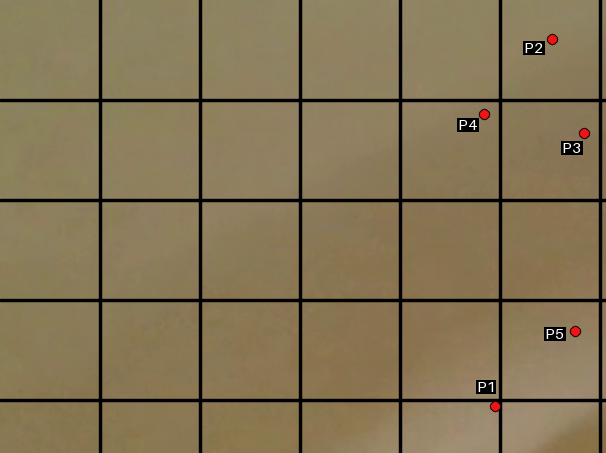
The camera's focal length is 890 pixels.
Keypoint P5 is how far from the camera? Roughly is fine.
3 inches
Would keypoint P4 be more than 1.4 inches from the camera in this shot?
yes
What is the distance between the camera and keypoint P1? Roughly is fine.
3 inches
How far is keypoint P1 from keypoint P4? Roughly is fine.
1 inch
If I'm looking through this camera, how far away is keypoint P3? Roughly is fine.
3 inches
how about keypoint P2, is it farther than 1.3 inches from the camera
yes
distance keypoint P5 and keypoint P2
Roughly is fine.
1 inch
